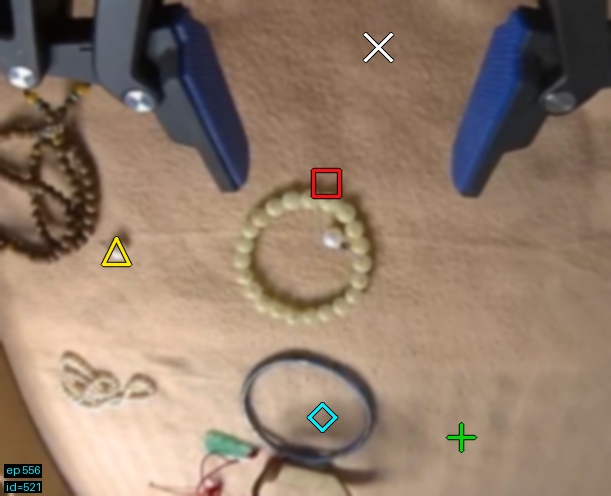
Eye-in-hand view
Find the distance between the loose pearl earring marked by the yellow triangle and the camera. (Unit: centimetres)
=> 20.0 cm
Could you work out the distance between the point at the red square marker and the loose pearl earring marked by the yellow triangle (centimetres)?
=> 10.9 cm
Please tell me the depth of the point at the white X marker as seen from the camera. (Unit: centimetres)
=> 15.2 cm
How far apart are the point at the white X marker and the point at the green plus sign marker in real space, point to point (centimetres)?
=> 19.1 cm
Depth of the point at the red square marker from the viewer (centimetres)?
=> 17.4 cm
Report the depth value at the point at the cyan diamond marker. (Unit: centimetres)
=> 21.3 cm
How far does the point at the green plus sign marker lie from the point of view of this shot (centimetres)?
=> 19.9 cm
